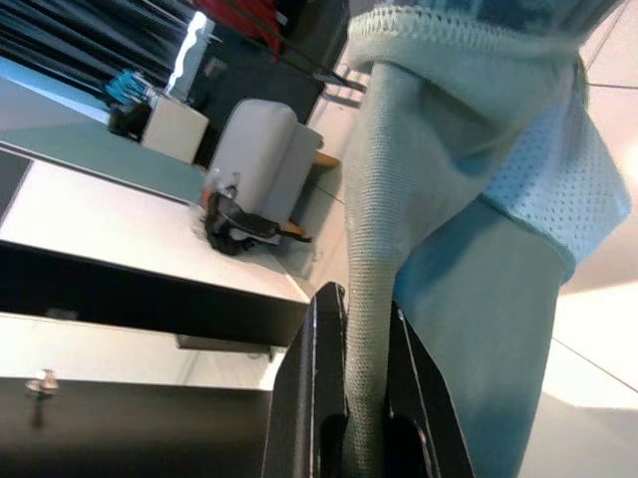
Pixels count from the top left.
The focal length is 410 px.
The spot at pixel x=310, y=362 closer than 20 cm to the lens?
yes
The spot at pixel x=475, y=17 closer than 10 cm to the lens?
yes
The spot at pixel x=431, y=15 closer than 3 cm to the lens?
no
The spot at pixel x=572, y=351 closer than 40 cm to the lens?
no
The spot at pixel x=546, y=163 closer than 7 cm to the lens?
no
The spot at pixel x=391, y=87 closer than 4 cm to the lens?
no
